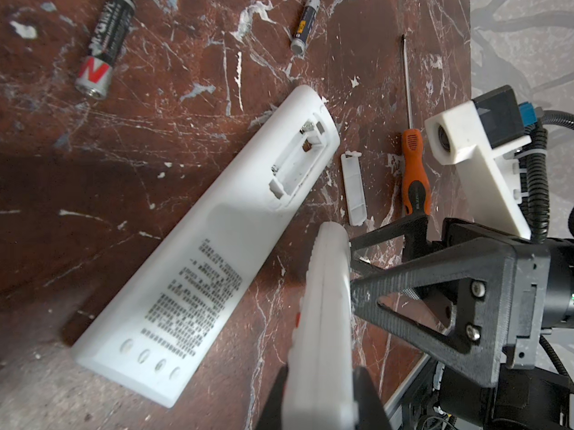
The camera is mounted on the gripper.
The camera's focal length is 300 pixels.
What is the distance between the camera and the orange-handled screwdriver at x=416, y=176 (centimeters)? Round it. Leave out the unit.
32
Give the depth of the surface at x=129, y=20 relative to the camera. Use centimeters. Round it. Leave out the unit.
14
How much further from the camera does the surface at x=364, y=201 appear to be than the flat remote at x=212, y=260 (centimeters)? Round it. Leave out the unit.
12
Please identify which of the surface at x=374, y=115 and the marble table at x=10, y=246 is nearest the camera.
marble table at x=10, y=246
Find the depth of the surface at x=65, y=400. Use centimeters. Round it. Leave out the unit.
13
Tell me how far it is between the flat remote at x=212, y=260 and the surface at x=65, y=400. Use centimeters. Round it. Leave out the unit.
7
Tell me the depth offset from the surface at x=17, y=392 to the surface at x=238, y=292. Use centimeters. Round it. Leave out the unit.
4
